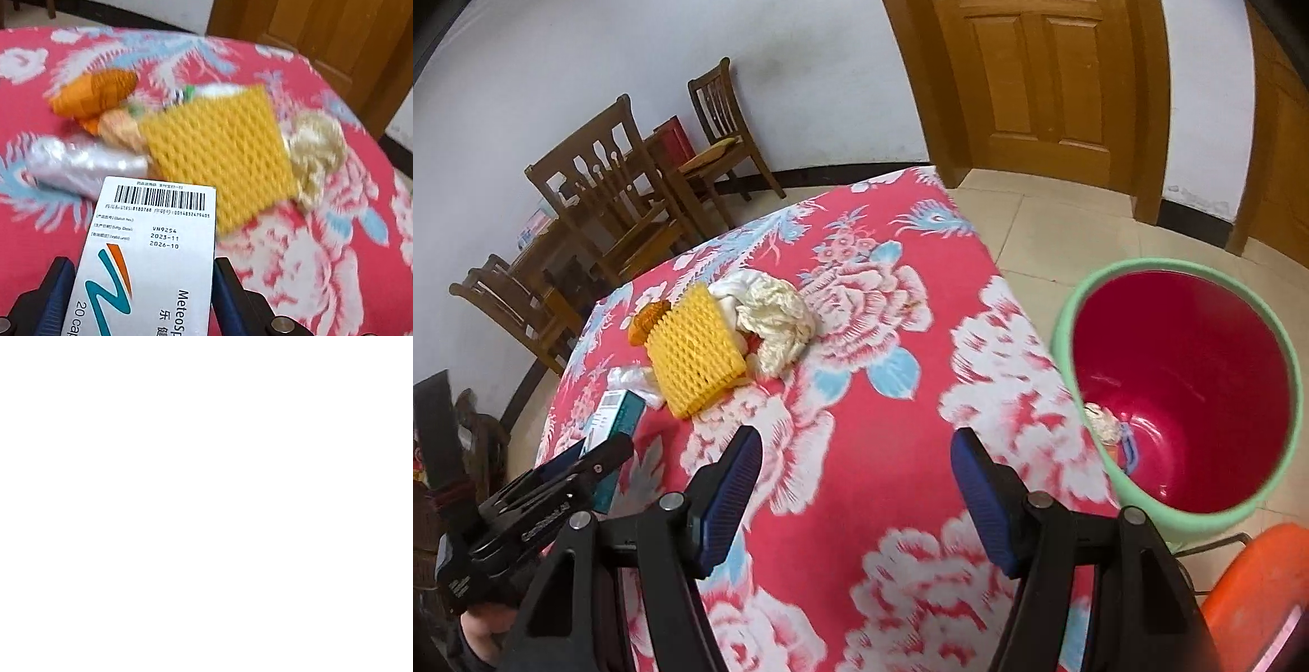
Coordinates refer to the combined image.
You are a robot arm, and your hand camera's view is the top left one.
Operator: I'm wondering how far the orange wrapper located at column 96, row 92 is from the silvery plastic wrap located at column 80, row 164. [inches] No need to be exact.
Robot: approx 2 in
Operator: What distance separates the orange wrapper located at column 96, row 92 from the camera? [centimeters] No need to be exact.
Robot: Somewhere near 19 cm.
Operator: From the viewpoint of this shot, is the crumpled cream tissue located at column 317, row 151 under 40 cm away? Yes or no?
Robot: Yes.
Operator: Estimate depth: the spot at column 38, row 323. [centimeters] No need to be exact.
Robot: Roughly 7 cm from the viewpoint.
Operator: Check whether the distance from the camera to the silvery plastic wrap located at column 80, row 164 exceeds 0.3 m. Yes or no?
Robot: No.
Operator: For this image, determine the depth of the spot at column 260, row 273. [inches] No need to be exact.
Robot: About 7 in from the camera.
